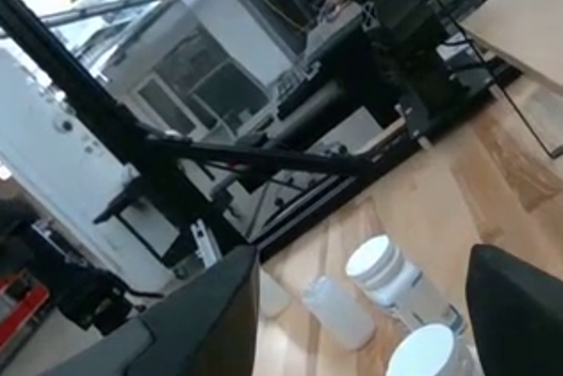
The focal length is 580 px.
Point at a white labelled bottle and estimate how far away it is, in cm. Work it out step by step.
Position in the image: (330, 302)
Opposite edges: (311, 285), (368, 341)
Size in pixels = √((368 − 311)² + (341 − 285)²) = 80 px
Actual size ≈ 6.8 cm
Distance = focal length × actual size ÷ size in pixels = 580 × 6.8 ÷ 80 = 49.3 cm
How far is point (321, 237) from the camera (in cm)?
75.0
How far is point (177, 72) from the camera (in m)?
4.125
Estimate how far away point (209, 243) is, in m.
0.793
